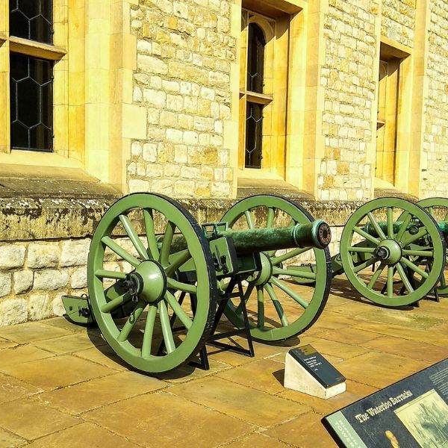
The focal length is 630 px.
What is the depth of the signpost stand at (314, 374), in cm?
334.8
